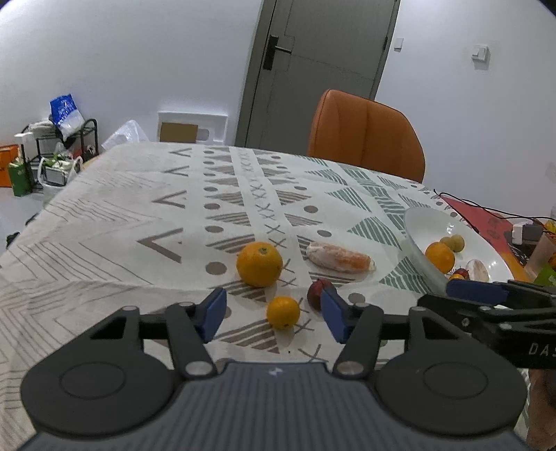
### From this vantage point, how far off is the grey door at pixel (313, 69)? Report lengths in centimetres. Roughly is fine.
143

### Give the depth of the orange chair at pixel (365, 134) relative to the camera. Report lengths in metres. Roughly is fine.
0.79

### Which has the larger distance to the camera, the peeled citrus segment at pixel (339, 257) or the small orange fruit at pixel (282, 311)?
peeled citrus segment

